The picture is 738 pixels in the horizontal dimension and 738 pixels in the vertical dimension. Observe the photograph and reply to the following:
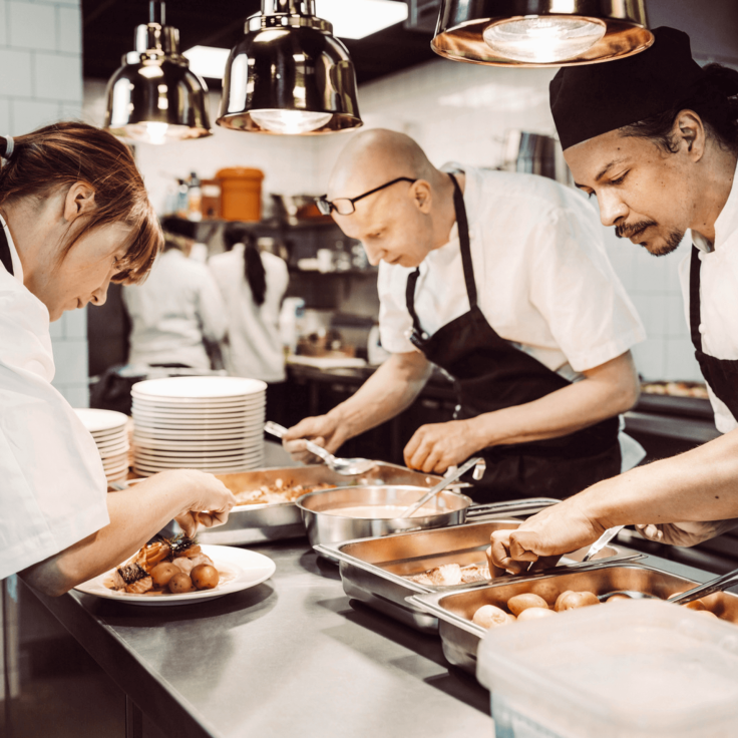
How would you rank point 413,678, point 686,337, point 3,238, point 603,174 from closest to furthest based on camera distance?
1. point 413,678
2. point 3,238
3. point 603,174
4. point 686,337

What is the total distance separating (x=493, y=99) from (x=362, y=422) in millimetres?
3781

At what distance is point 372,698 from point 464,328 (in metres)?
1.44

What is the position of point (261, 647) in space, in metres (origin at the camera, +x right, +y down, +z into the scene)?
(-0.16, 0.41, 1.22)

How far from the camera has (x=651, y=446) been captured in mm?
3553

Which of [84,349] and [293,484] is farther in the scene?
[84,349]

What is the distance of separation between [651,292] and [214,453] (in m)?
3.10

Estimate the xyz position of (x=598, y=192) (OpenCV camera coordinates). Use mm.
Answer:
(466, -360, 1663)

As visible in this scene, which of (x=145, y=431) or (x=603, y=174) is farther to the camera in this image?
(x=145, y=431)

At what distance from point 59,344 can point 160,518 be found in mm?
2384

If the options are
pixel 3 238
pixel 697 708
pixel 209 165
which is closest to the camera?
pixel 697 708

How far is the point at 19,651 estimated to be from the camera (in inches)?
81.0

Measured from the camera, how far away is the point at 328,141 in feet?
25.7

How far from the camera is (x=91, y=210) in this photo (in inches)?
53.9

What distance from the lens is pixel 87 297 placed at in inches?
59.5

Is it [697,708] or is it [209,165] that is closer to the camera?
[697,708]

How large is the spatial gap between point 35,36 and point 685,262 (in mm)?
2827

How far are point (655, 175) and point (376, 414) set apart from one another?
1.30m

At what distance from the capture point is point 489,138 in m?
5.74

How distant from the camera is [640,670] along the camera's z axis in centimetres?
67

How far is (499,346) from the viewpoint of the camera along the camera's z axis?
231 cm

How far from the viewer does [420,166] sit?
2.27 metres

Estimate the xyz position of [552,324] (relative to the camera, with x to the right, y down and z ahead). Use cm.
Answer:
(49, -12, 217)
